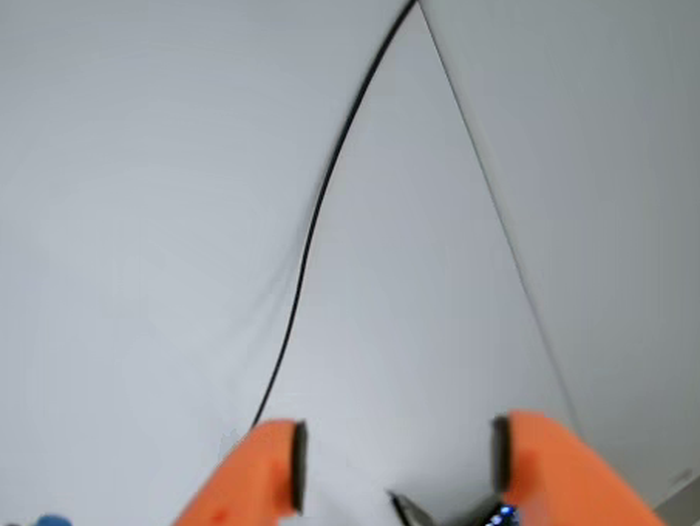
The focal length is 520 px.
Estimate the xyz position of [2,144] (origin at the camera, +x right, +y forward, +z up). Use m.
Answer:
(-0.272, 0.429, 0.092)

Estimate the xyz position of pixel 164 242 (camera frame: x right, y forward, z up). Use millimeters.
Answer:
(-182, 527, 20)

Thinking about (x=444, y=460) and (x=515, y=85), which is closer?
(x=515, y=85)

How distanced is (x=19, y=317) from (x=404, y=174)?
40.6cm

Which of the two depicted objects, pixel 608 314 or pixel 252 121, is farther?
pixel 608 314

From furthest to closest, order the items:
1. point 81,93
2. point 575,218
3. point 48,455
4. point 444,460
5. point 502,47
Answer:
point 444,460
point 575,218
point 502,47
point 81,93
point 48,455

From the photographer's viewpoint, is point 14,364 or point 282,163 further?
point 282,163

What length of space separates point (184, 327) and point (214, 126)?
22.2cm

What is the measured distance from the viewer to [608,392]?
1097 millimetres

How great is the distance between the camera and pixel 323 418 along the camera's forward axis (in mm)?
762

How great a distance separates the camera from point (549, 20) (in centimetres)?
59.6

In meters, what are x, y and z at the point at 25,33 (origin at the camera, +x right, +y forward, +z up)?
(-0.236, 0.404, 0.167)

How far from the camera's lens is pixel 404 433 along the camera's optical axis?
0.872 meters

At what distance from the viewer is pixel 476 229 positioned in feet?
2.343

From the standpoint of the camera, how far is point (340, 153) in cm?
56.9

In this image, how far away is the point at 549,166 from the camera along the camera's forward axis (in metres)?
0.709

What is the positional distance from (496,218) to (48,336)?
0.544 meters

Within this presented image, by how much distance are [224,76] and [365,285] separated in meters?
0.301

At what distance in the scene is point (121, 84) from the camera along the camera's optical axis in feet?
1.469

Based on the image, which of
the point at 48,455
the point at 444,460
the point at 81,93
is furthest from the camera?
the point at 444,460

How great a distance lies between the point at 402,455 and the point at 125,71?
729mm

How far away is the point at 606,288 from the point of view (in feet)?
2.986

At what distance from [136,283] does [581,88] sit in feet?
1.865
